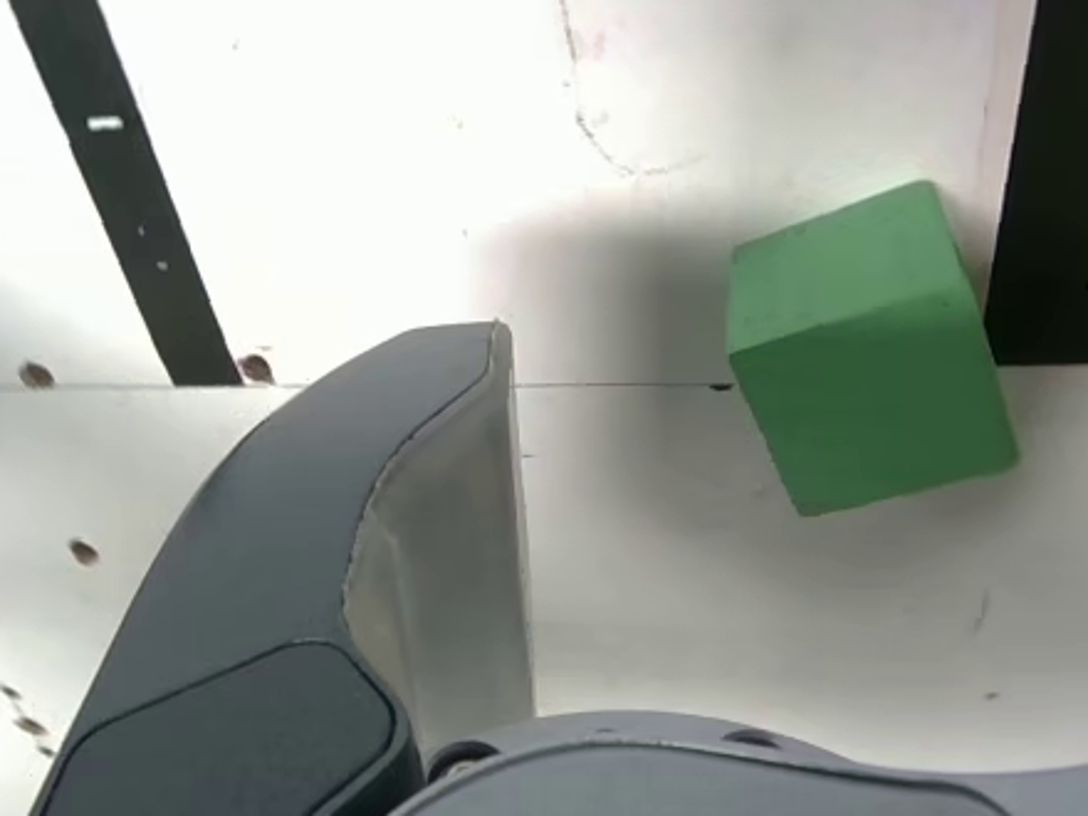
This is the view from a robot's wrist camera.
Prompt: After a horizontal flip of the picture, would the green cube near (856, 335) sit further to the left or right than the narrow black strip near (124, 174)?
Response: left

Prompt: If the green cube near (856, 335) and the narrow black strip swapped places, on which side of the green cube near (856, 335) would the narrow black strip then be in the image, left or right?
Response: right

